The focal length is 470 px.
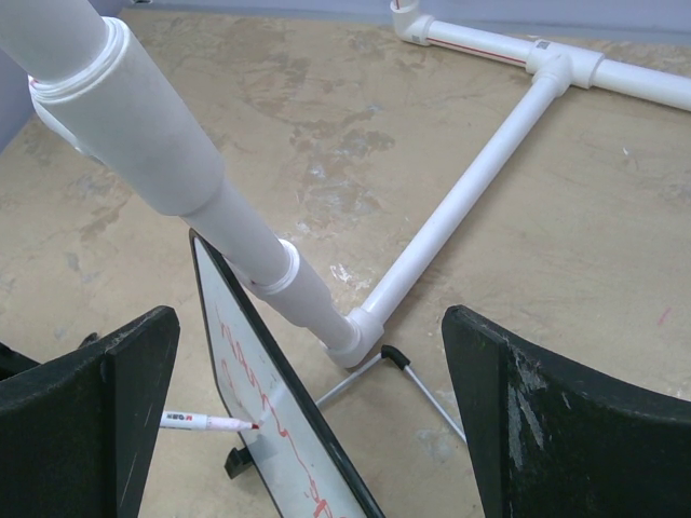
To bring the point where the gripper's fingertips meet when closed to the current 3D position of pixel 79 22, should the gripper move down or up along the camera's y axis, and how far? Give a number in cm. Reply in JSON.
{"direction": "up", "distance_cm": 8.9}

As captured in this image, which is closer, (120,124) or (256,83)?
(120,124)

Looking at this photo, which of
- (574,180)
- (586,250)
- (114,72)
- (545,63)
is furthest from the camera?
(545,63)

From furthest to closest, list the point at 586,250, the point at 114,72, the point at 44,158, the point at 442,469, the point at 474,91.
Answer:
the point at 44,158
the point at 474,91
the point at 586,250
the point at 442,469
the point at 114,72

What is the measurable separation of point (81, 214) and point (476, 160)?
1.587ft

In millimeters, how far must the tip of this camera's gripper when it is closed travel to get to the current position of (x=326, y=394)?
265

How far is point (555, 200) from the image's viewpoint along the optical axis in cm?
43.9

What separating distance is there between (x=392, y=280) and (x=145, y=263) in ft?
0.95

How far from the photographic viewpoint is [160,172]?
15.3 cm

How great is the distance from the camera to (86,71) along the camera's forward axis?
0.12 meters

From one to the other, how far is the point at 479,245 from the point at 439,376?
126 mm

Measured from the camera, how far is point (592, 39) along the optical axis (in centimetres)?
52.5

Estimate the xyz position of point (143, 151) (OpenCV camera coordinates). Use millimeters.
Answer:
(-64, -34, 144)

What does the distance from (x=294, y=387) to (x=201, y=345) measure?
0.948 feet

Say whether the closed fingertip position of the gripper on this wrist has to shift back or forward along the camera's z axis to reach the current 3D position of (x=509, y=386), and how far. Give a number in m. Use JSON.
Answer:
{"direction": "back", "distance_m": 0.046}

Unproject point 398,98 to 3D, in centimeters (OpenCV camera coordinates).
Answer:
(6.0, -18.3, 54.4)

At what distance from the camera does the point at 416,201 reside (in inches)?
18.65

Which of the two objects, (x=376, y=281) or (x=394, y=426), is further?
(x=376, y=281)

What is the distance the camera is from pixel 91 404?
87mm

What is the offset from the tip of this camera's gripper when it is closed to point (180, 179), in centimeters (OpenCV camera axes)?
(-4.6, -5.6, 1.2)

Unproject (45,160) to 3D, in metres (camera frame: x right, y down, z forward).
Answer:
(-0.439, -0.145, 0.657)

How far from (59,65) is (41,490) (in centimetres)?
10.2

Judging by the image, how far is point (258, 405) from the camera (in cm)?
26.8

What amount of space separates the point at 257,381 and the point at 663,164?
1.323 ft

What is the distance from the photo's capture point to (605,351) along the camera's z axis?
1.210 feet

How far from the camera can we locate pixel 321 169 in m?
0.52

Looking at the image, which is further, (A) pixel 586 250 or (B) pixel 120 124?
(A) pixel 586 250
